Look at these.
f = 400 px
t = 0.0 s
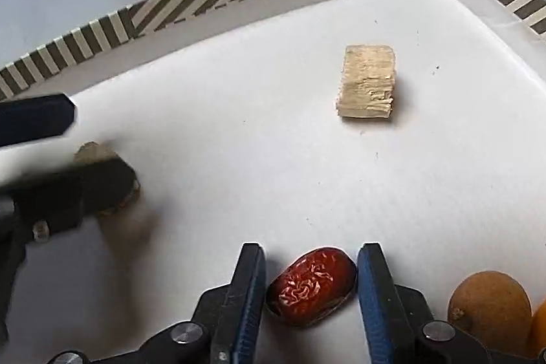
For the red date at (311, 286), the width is 19 mm.
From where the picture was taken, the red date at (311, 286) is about 113 mm away.
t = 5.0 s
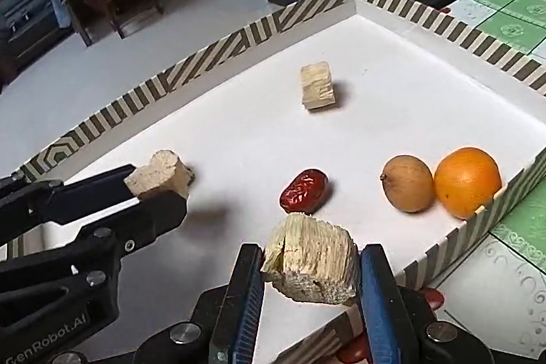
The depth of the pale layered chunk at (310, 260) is 111 mm.
